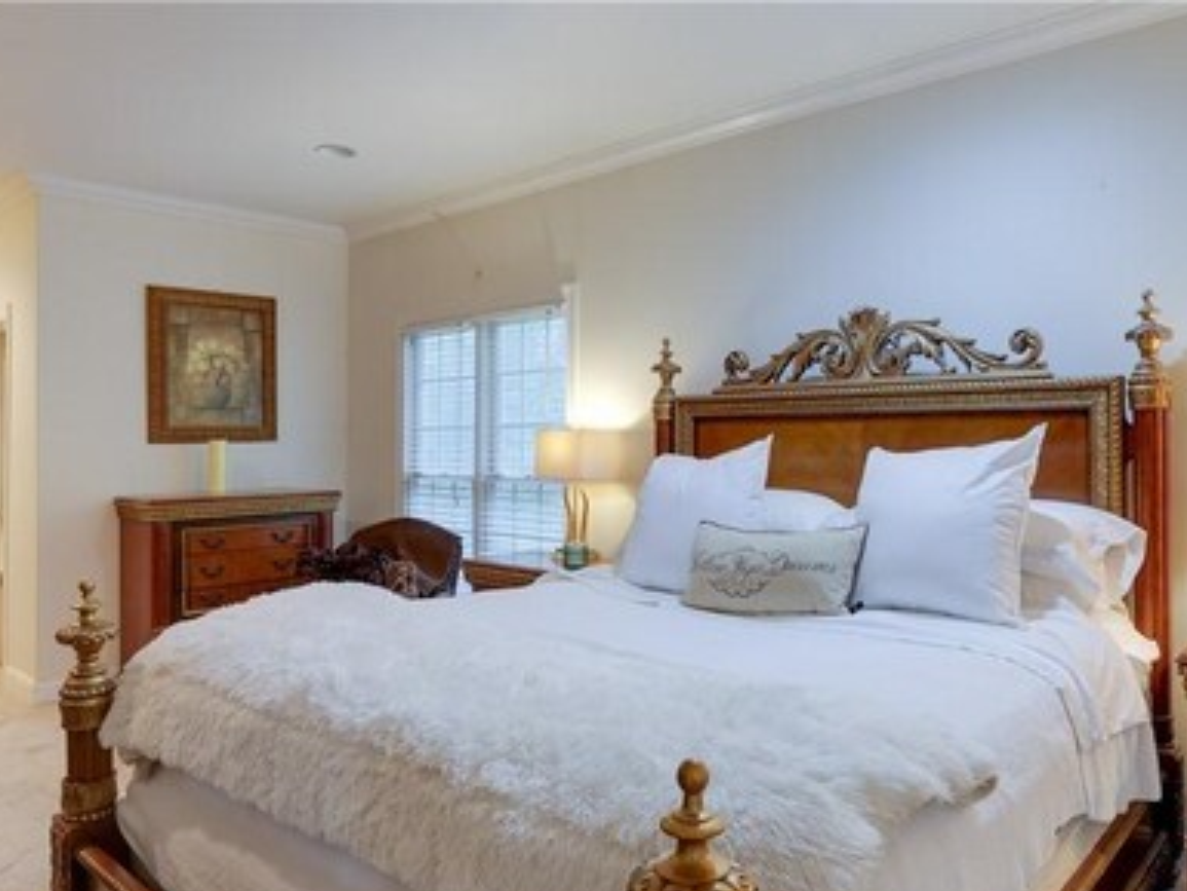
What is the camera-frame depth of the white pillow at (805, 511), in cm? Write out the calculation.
Edge pixels: (764, 507), (857, 515)
Actual span parallel to the image plane ≈ 29.6 cm
Span in the image = √((857 - 764)² + (515 - 507)²) = 93 px
Focal length ≈ 970 px
Distance from the camera = focal length · actual span / span in the image = 970 · 29.6 / 93 = 308.7 cm
